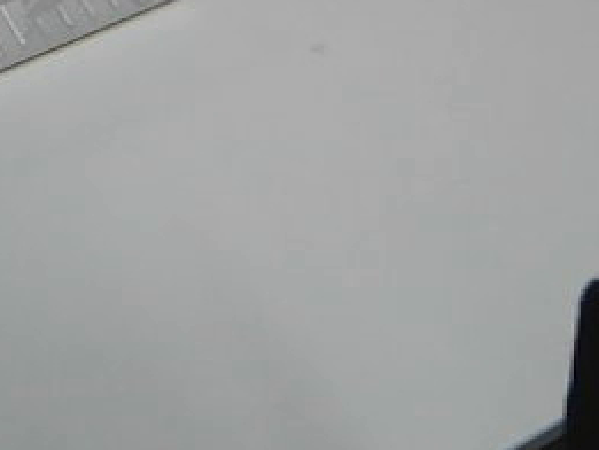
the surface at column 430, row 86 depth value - 47 cm
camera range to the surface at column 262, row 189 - 43 cm
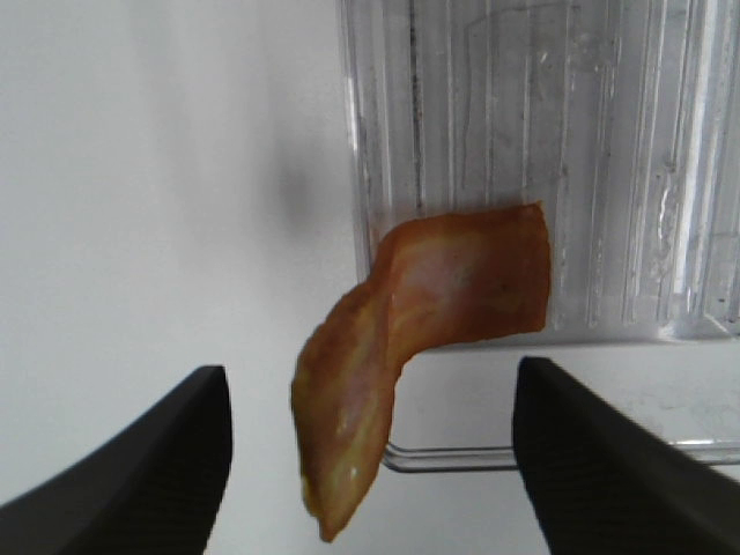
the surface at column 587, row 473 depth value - 9 cm
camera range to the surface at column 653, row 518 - 7 cm
